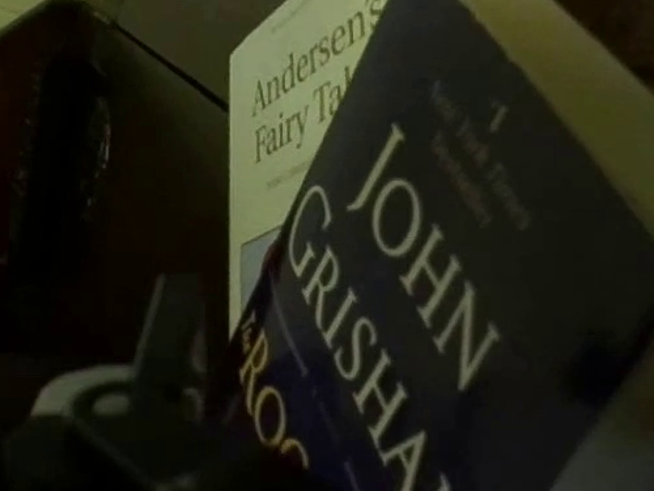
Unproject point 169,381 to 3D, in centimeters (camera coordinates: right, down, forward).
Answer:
(-2.1, 1.8, 12.7)

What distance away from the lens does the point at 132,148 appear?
53.5 centimetres

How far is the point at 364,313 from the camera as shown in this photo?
0.625ft

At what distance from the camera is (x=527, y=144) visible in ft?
0.50

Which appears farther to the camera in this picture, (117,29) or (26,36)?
(26,36)

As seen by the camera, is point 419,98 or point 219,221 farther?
point 219,221

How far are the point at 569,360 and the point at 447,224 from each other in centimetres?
3.7

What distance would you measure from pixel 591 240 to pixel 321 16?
173 mm

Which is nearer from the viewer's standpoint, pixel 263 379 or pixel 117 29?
pixel 263 379

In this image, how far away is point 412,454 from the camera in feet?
0.56

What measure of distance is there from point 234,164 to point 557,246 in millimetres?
209

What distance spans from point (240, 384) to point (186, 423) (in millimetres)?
123

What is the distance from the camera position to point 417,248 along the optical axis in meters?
0.18

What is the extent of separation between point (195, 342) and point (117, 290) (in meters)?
0.40

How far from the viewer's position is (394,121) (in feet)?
0.61

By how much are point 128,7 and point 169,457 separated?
1.711 ft

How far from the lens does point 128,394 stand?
11.8 cm

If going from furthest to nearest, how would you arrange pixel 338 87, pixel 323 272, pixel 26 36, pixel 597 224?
pixel 26 36 > pixel 338 87 > pixel 323 272 > pixel 597 224

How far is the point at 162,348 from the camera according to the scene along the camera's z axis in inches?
5.23

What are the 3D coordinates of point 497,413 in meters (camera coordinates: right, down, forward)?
(0.026, 0.026, 0.153)

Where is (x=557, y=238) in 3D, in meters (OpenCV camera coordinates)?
(0.034, -0.001, 0.144)

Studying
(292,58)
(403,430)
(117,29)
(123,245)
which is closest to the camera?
(403,430)

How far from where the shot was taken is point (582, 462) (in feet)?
0.46
